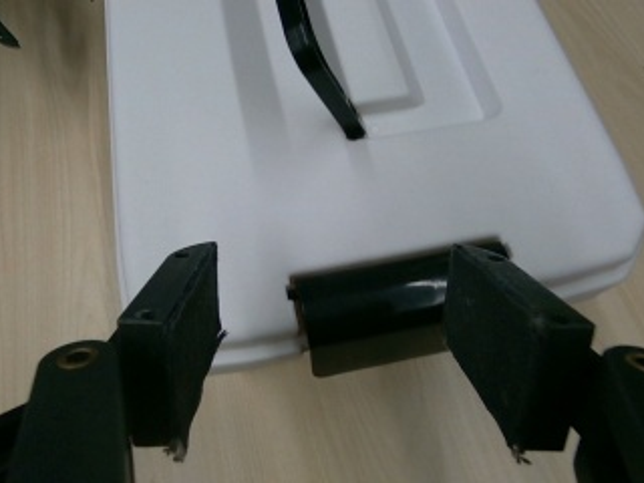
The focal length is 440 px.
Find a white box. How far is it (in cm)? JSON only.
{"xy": [266, 182], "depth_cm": 15.1}
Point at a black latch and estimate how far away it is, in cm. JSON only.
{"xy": [387, 302], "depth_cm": 13.4}
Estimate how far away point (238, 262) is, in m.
0.142
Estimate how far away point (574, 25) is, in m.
0.362
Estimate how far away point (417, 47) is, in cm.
17.9
